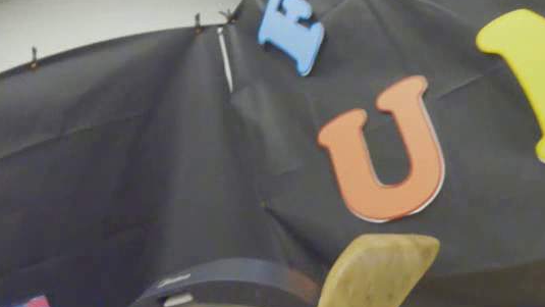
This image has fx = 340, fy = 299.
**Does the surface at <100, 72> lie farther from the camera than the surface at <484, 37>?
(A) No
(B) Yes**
B

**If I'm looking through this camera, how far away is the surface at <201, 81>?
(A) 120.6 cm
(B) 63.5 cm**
A

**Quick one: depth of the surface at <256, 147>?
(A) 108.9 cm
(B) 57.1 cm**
A

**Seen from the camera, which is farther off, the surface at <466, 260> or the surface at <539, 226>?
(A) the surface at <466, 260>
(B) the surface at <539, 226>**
A

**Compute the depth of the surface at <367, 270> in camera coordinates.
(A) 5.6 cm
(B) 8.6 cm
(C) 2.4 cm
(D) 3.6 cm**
B

